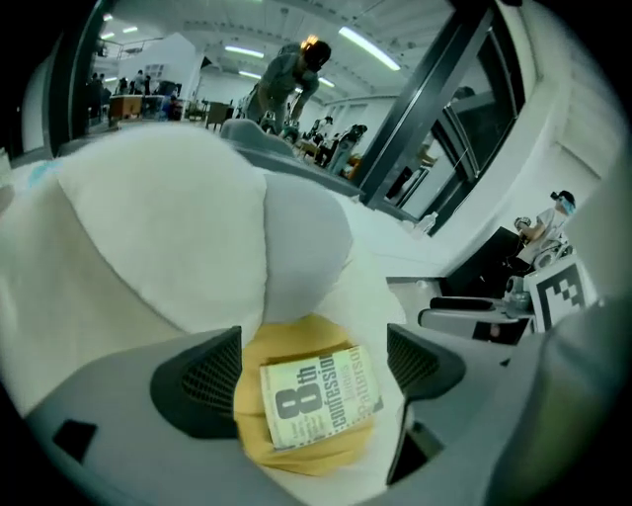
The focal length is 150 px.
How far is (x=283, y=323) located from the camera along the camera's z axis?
34.0 centimetres

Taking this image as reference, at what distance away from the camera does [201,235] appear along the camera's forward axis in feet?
0.447

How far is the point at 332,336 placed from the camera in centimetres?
35.6

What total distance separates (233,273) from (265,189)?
0.421 ft

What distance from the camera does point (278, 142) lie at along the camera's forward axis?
2.686ft

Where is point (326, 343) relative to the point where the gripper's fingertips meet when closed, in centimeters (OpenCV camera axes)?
(1.6, 16.5, 22.8)

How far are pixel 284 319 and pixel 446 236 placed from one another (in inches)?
58.65

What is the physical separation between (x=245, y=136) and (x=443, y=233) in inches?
68.78

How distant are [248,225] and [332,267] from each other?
0.690 feet

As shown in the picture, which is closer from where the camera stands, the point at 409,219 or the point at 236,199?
the point at 236,199

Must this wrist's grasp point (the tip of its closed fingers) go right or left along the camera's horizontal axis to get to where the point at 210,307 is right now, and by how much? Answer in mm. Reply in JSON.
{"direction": "left", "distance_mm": 145}

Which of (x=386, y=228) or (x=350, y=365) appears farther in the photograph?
(x=386, y=228)

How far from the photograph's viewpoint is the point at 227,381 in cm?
6.1

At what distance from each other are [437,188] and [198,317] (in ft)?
5.788

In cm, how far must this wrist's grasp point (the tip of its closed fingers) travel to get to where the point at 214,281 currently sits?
14.2

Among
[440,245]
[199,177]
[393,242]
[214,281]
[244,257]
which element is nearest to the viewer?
[199,177]

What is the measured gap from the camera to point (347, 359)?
287 millimetres

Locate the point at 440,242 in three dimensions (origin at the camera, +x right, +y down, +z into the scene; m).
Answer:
(1.142, -0.121, 1.130)

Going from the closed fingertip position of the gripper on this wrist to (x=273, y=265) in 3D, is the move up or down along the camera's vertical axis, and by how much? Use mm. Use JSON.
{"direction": "up", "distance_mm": 37}

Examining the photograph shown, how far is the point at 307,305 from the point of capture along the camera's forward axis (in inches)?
13.83

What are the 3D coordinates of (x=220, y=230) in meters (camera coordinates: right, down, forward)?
(-0.111, -0.029, 0.153)

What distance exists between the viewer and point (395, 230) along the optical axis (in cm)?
77.9

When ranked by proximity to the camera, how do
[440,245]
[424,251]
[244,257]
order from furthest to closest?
[440,245] > [424,251] > [244,257]

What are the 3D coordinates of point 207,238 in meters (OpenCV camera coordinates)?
(-0.120, -0.019, 0.142)

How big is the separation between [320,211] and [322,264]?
0.356 ft

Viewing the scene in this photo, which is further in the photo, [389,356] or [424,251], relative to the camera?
[424,251]

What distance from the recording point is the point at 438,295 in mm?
1381
